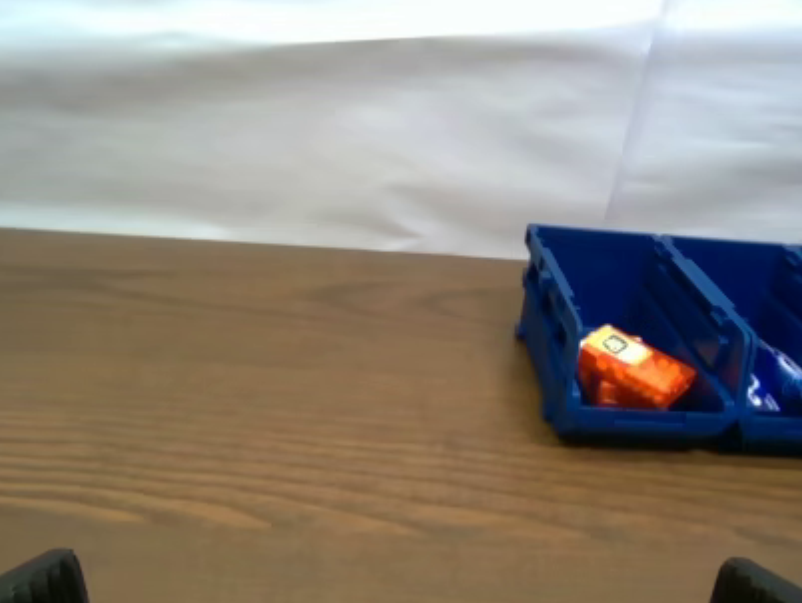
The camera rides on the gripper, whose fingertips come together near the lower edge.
> How much does the wrist need to advance for the fingertips to be even with the orange box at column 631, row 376? Tell me briefly.
It's 275mm.
> how far forward along the gripper's pointing direction is the blue wrapper relative to the finger tips
Tell me briefly.
About 291mm.
> Which way to the blue wrapper from the tool tip, left or right? Tell me briefly.
I'm going with right.
> How far left/right must the TCP travel to sit in line with the orange box? Tell me briefly.
Something like 128mm to the right.
